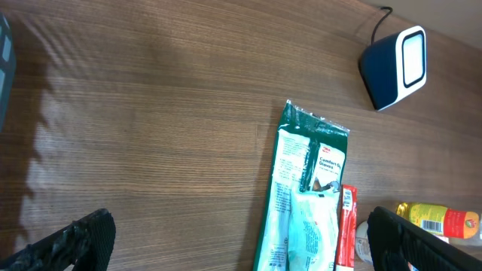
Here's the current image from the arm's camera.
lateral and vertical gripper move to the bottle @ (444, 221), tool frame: 31 cm right and 21 cm down.
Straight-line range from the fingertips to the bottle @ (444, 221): 43 cm.
